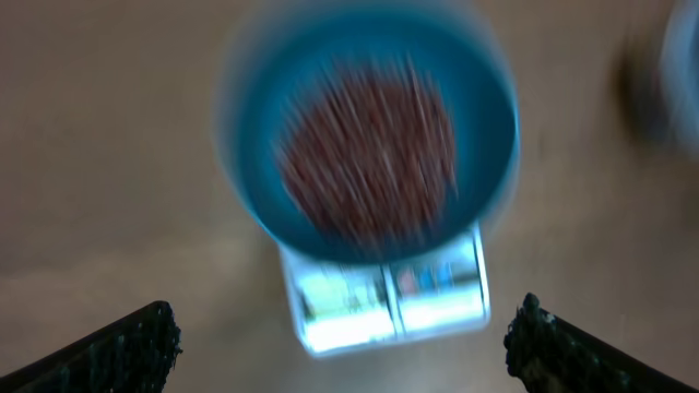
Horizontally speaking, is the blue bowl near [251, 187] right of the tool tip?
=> no
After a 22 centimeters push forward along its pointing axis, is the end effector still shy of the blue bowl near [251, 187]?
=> no
